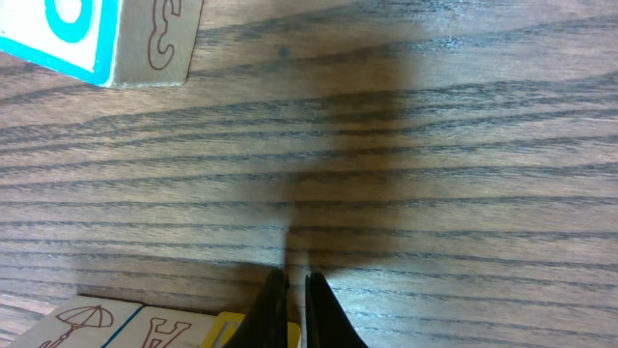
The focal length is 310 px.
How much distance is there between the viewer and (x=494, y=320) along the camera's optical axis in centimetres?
9.7

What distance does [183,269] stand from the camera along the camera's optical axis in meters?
0.111

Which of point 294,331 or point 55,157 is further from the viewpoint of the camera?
point 55,157

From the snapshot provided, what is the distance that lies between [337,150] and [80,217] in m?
0.096

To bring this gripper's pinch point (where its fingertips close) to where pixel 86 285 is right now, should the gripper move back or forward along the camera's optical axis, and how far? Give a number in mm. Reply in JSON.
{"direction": "forward", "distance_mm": 27}

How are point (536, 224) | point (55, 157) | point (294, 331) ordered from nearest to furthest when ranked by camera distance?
point (294, 331)
point (536, 224)
point (55, 157)

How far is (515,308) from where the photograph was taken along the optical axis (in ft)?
0.311

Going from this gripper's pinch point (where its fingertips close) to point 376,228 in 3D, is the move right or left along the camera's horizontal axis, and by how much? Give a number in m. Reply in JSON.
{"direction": "right", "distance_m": 0.021}

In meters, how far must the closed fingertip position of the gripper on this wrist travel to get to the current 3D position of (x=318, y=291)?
0.017

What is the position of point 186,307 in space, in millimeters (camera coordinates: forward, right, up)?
(116, -44, -50)

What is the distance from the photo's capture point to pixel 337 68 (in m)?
0.084

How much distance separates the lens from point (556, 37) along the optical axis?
0.074 metres

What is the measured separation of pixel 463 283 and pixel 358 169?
0.048 metres

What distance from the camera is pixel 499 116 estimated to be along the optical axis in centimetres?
8.1

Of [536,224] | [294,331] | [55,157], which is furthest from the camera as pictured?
[55,157]

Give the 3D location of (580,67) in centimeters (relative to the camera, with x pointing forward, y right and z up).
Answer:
(7.5, 6.6, 2.5)

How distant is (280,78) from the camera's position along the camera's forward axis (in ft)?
0.287

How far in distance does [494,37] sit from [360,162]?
0.045m

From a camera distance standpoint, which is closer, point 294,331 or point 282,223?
point 294,331

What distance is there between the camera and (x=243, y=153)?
0.312ft

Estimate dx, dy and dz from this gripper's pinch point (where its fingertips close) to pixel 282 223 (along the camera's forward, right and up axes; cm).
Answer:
(0.5, -0.7, 1.9)

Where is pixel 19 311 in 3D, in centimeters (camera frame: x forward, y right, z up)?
(13.2, -12.1, -5.9)

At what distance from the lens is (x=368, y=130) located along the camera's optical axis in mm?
87

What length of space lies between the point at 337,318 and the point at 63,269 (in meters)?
0.115

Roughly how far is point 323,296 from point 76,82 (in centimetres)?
9.9

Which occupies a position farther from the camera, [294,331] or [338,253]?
[338,253]

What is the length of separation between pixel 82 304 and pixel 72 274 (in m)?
0.013
